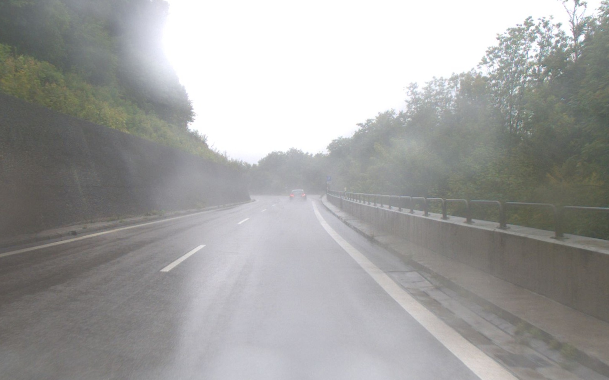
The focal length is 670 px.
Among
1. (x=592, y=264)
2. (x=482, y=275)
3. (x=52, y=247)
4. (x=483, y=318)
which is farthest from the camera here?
(x=52, y=247)

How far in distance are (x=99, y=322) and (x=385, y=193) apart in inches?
1694

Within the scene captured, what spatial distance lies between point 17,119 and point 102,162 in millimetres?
8616

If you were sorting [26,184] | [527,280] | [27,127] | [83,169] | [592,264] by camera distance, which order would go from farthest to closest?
[83,169] > [27,127] > [26,184] > [527,280] > [592,264]

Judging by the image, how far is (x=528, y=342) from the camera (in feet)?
22.5

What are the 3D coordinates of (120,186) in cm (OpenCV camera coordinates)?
(-901, -14, 3249)

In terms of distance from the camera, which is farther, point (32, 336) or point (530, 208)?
point (530, 208)

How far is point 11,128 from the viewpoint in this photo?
2161 cm

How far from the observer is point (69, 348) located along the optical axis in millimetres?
6332

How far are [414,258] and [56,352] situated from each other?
903 centimetres

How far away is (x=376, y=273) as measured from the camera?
485 inches

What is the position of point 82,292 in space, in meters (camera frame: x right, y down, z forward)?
(-3.24, 1.43, 9.66)

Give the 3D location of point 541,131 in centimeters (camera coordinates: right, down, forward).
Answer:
(741, -175, 2120)

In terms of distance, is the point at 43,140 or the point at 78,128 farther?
the point at 78,128

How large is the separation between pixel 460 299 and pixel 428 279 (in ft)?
6.01

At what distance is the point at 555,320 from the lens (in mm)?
7291

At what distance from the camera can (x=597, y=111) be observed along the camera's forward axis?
52.5 ft

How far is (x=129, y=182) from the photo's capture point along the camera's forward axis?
113 ft

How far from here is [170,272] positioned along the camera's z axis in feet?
40.8

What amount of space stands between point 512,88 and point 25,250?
192ft

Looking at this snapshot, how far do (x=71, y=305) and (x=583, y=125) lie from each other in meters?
16.9

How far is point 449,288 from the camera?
10.2 meters

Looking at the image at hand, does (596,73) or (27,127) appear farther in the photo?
(27,127)
